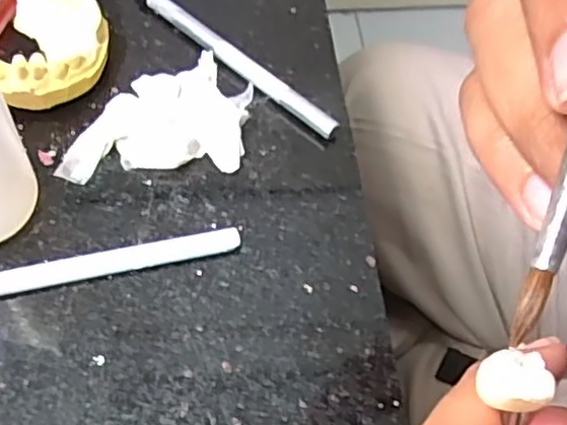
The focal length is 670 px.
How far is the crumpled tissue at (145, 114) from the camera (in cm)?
28.0
